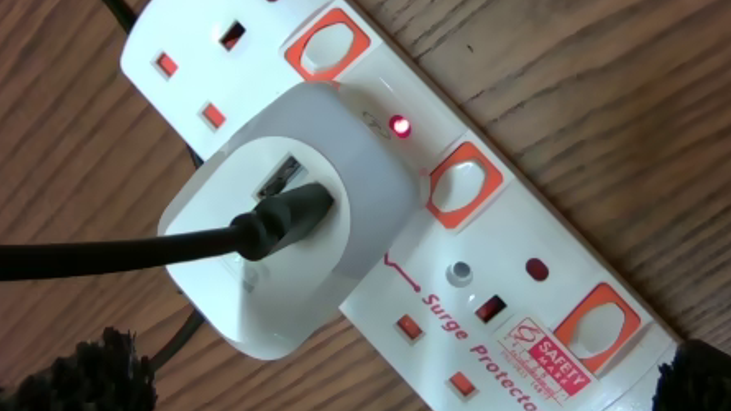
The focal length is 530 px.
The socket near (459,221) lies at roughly 146 mm from the camera.
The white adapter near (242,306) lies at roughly 132 mm from the camera.
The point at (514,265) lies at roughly 143 mm from the camera.
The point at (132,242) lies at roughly 84 mm from the camera.
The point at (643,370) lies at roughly 139 mm from the camera.
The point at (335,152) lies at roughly 119 mm from the camera.
